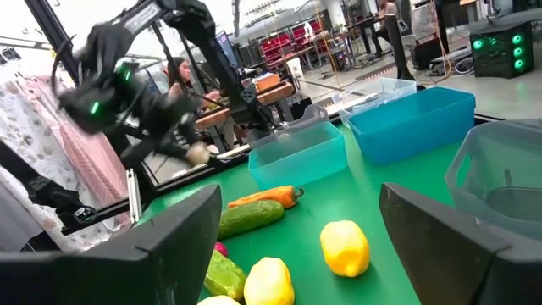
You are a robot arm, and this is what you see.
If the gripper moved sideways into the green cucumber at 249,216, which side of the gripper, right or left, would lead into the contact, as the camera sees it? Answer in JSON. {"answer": "left"}
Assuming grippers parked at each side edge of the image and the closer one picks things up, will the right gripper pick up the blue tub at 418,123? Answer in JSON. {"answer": "yes"}
